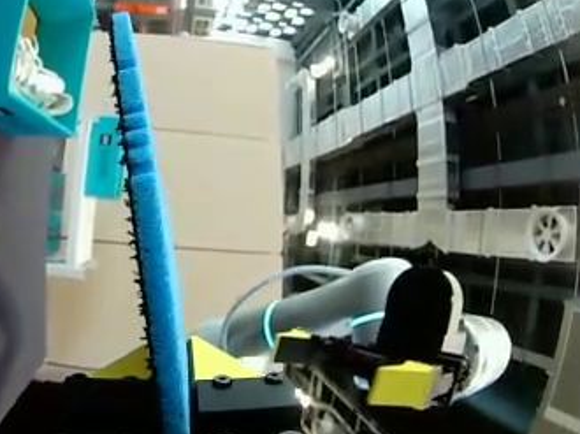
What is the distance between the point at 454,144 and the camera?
5.811 m

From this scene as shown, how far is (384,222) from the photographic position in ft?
22.871

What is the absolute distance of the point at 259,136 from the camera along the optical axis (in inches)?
100.78

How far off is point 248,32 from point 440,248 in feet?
20.603

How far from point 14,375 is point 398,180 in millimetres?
6922

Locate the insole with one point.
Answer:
(150, 278)

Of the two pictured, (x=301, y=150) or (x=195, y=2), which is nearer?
(x=195, y=2)

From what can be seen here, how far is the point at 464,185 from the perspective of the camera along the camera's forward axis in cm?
573.4

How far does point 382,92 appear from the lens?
6.911 m

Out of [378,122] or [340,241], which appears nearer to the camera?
[378,122]

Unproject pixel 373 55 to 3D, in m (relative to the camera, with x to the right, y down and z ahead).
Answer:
(1.932, -3.288, 7.223)

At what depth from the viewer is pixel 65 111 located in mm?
609

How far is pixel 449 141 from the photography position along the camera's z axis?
5771 mm

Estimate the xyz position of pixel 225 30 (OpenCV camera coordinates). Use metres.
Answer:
(-1.293, -4.337, 7.828)

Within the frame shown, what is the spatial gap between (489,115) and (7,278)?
6369 millimetres

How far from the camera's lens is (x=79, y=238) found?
5.187 ft

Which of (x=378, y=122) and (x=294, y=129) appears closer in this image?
(x=378, y=122)

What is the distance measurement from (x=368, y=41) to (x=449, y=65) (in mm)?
2329
